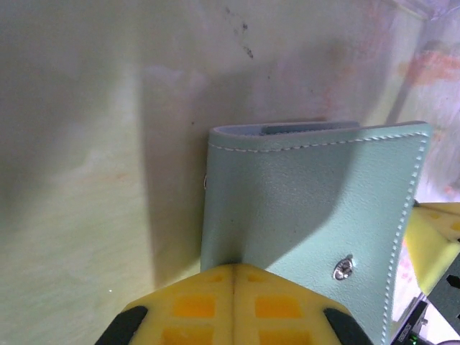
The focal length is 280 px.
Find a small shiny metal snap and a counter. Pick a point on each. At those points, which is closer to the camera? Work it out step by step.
Small shiny metal snap: at (344, 269), depth: about 11.8 cm
Counter: at (87, 144), depth: about 6.1 cm
Depths: 6.1 < 11.8
Closer: counter
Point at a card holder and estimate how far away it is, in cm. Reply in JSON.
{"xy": [309, 208], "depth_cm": 9.6}
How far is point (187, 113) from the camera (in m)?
0.075
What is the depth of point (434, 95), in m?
0.225
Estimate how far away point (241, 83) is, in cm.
8.5
